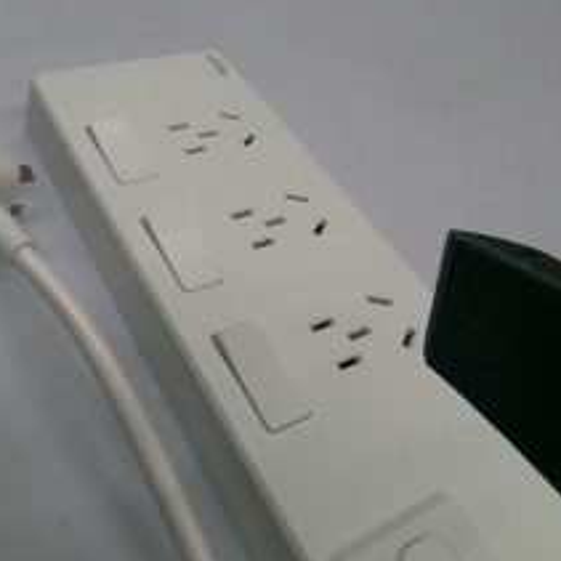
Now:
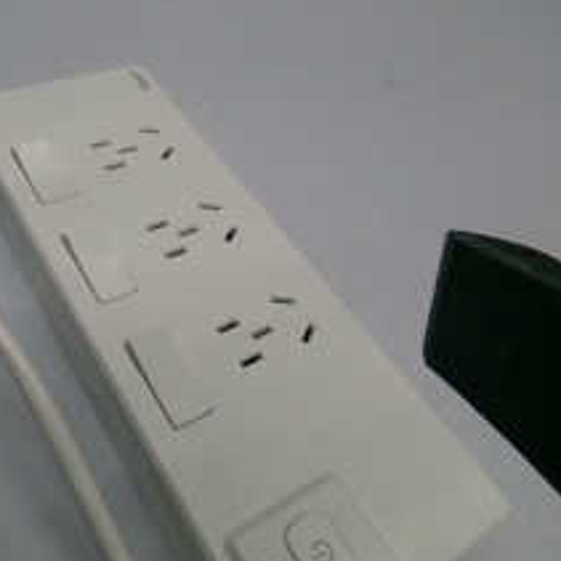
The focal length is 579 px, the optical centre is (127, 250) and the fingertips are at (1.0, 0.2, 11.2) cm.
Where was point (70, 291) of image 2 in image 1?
[152, 277]
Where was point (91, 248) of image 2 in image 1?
[173, 233]
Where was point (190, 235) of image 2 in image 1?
[276, 226]
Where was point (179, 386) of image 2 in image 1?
[273, 386]
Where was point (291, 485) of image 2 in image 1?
[401, 503]
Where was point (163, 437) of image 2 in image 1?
[257, 441]
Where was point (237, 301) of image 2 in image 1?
[331, 299]
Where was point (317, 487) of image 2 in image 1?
[431, 509]
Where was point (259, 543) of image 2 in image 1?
out of view
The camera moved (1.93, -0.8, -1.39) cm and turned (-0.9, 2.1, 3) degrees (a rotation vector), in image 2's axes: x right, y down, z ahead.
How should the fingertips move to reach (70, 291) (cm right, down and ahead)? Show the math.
In image 1: (152, 277)
Lens distortion: small
With the camera's turn undone = (152, 277) rotated by (0.9, -2.1, -3) degrees = (132, 267)
Shift in x = 132 - 70 = 62 px
Pixels from centre = 132 - 127 = 5 px
Depth = (focal length · move right - pixels from centre · move ahead) / shift = (579 · 1.93 - 5 · (-1.39)) / 62 = (1117.47 - (-6.95)) / 62 = 1124.42 / 62 = 18.1 cm
Right of the camera = (x - centre x) · depth / focal length = (70 - 127) · 18.1 / 579 = -1.8 cm
Down from the camera = (y - centre y) · depth / focal length = (291 - 250) · 18.1 / 579 = 1.3 cm
Offset = (right, down, depth) - fingertips = (-1.8, 1.3, 18.1) - (1.0, 0.2, 11.2) = (-2.8, 1.1, 6.9) cm
Between the fingers? no
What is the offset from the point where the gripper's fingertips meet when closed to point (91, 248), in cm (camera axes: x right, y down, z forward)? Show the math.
In image 1: (173, 233)
Lens distortion: small
With the camera's turn undone = (173, 233) rotated by (0.9, -2.1, -3) degrees = (151, 222)
Shift in x = 151 - 91 = 60 px
Pixels from centre = 151 - 127 = 24 px
Depth = (focal length · move right - pixels from centre · move ahead) / shift = (579 · 1.93 - 24 · (-1.39)) / 60 = (1117.47 - (-33.36)) / 60 = 1150.83 / 60 = 19.2 cm
Right of the camera = (x - centre x) · depth / focal length = (91 - 127) · 19.2 / 579 = -1.2 cm
Down from the camera = (y - centre y) · depth / focal length = (248 - 250) · 19.2 / 579 = -0.1 cm
Offset = (right, down, depth) - fingertips = (-1.2, -0.1, 19.2) - (1.0, 0.2, 11.2) = (-2.2, -0.3, 8.0) cm
Between the fingers? no
